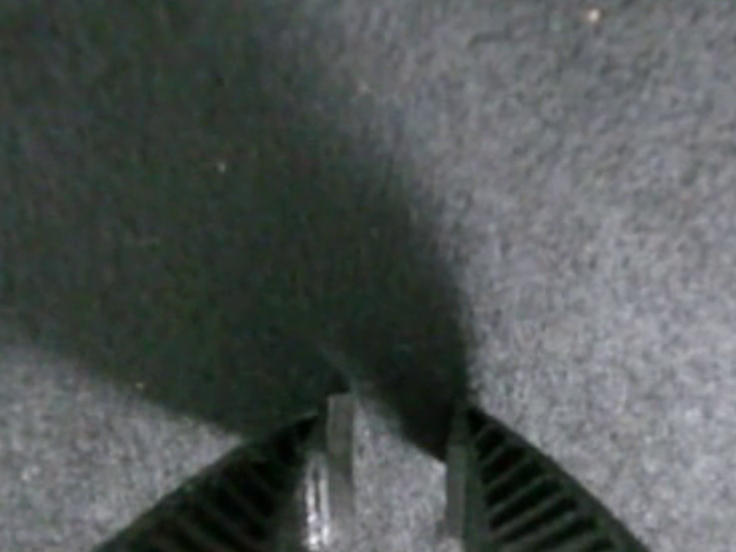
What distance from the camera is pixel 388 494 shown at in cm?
12.9

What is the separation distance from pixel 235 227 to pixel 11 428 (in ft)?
0.144

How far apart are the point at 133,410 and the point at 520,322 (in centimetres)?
5.4

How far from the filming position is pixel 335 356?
12.1cm

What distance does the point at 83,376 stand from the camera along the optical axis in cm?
12.3

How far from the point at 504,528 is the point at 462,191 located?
4.0 centimetres

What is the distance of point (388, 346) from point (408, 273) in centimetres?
1.1

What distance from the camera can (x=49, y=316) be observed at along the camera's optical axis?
0.394 ft

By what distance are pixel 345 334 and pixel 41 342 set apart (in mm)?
40

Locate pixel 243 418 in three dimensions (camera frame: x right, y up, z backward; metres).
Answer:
(-0.017, -0.020, -0.125)

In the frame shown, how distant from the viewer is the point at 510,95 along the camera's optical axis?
0.352 feet

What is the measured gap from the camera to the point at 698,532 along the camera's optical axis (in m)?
0.130

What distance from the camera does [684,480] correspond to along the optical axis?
0.415 feet

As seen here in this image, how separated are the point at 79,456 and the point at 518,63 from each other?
0.079m

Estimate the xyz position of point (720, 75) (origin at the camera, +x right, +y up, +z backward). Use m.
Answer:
(0.041, 0.023, -0.105)

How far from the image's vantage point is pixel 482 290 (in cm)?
11.7

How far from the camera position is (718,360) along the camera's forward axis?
119 mm

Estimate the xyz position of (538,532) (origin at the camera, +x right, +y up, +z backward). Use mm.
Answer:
(19, -28, -99)
